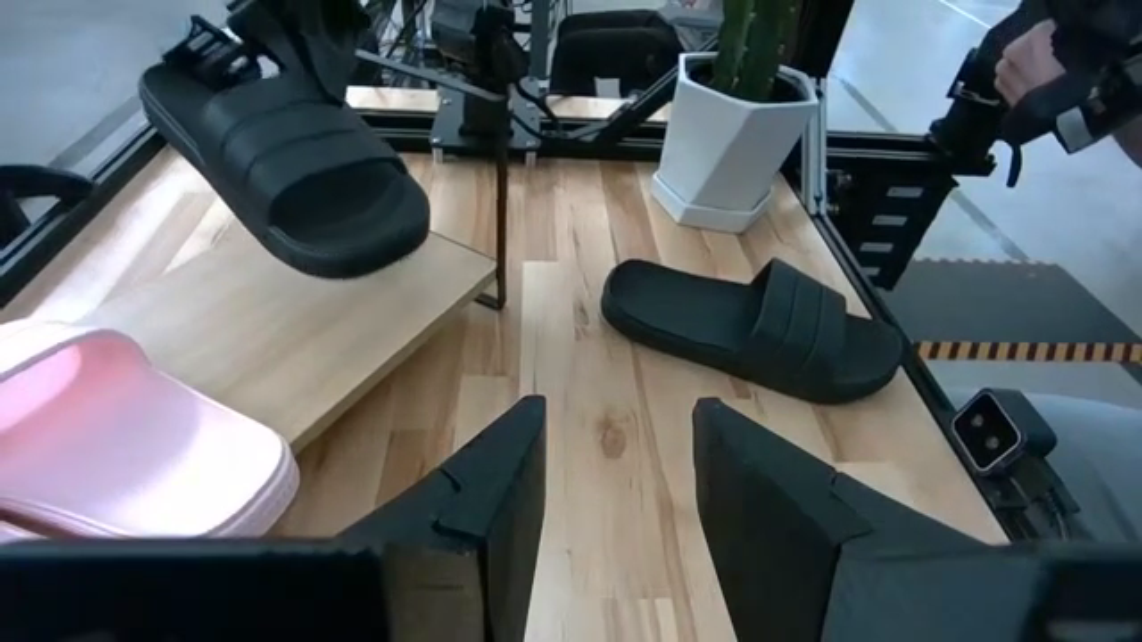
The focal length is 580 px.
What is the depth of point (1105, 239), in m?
2.31
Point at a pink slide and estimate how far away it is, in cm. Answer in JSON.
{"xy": [132, 462], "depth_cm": 28.2}
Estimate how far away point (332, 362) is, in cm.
38.9
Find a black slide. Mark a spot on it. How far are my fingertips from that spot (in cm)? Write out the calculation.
Where the fingertips would meet: pixel (628, 427), depth ≈ 11.0 cm
Black slide: pixel (768, 329), depth ≈ 43.4 cm
Ahead = object depth - fingertip depth = 43.4 - 11.0 = 32.4 cm
Right of the fingertips ≈ 13.5 cm
Down from the fingertips ≈ -1.7 cm
Distance = √(ahead² + right² + down²) = √(32.4² + 13.5² + (-1.7)²) = 35.1 cm
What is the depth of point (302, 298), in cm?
43.4
